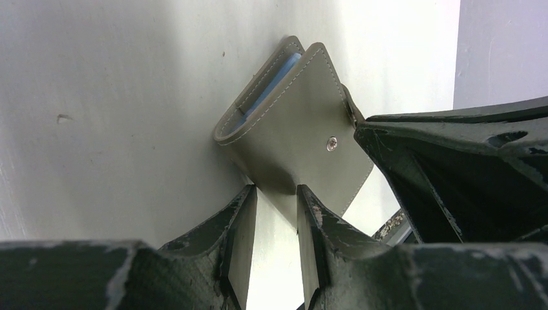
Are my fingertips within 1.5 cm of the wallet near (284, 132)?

Nope

